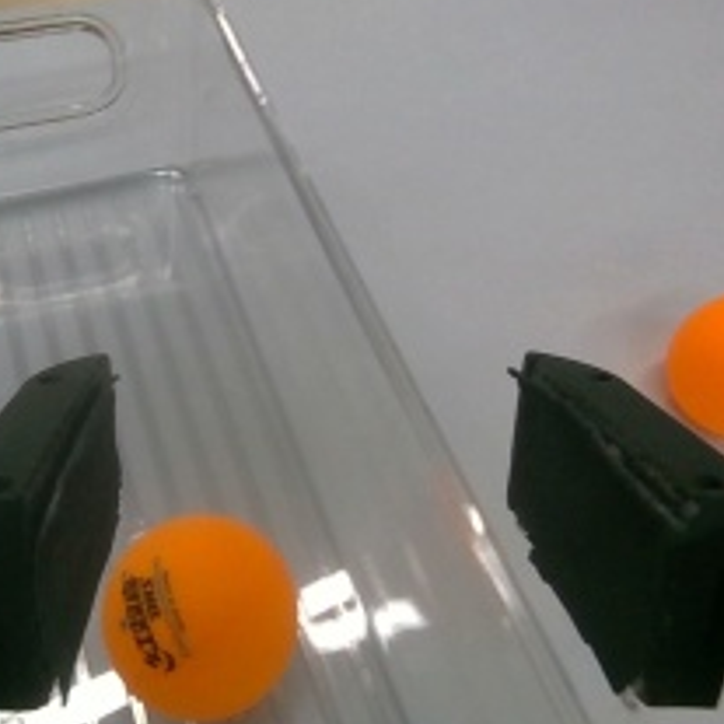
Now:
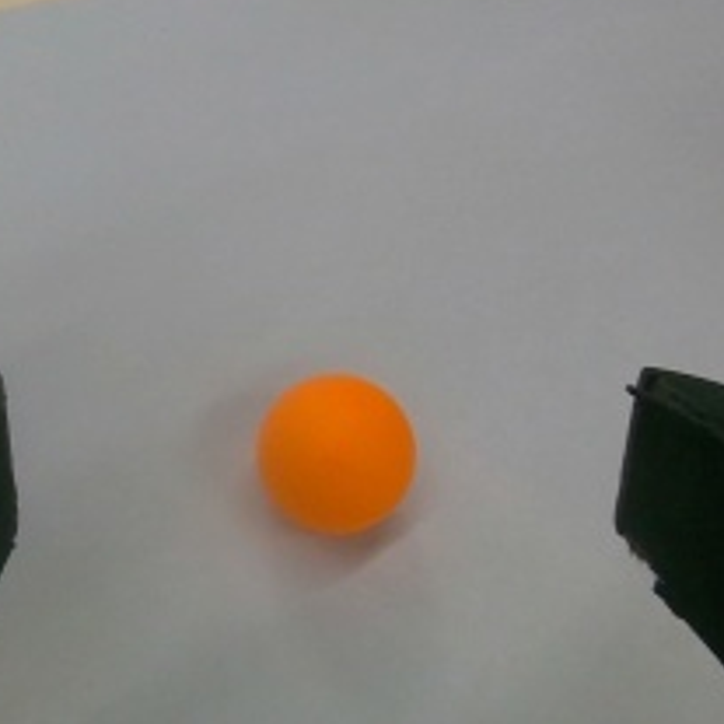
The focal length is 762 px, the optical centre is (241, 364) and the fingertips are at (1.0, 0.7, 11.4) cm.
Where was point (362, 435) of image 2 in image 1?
out of view
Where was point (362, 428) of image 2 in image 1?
out of view
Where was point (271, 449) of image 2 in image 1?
[695, 351]
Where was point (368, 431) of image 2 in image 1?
out of view
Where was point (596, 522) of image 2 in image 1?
out of view
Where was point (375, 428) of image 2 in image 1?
out of view
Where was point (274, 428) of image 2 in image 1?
[700, 332]
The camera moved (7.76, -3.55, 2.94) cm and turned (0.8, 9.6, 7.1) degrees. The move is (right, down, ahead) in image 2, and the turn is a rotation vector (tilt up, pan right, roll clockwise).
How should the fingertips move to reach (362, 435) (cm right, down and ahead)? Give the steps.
Match in image 1: out of view, so can't triangulate
Depth by eye: about 18.1 cm
Right of the camera = (x - centre x) * depth / focal length = (362 - 241) * 18.1 / 762 = 2.9 cm
Down from the camera = (y - centre y) * depth / focal length = (435 - 364) * 18.1 / 762 = 1.7 cm
Offset = (right, down, depth) - fingertips = (2.9, 1.7, 18.1) - (1.0, 0.7, 11.4) = (1.9, 1.0, 6.7) cm
Between the fingers? no
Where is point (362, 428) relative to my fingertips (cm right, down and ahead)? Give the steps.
Match in image 1: out of view, so can't triangulate
Depth by eye: about 18.1 cm
Right of the camera = (x - centre x) * depth / focal length = (362 - 241) * 18.1 / 762 = 2.9 cm
Down from the camera = (y - centre y) * depth / focal length = (428 - 364) * 18.1 / 762 = 1.5 cm
Offset = (right, down, depth) - fingertips = (2.9, 1.5, 18.1) - (1.0, 0.7, 11.4) = (1.9, 0.8, 6.7) cm
Between the fingers? no
